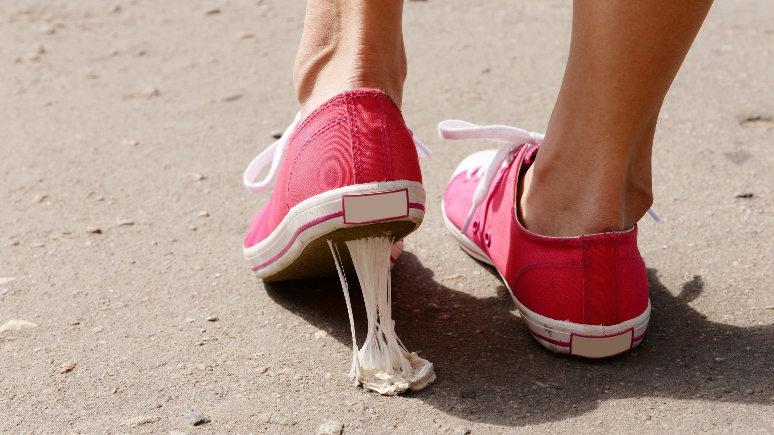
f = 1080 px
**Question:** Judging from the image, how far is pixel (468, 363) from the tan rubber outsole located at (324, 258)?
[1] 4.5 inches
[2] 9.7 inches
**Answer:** 1

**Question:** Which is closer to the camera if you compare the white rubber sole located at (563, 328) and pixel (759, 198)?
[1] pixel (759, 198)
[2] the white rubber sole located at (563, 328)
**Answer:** 2

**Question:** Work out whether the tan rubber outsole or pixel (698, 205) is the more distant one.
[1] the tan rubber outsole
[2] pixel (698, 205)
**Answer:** 2

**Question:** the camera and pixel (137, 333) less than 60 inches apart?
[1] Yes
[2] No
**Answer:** 1

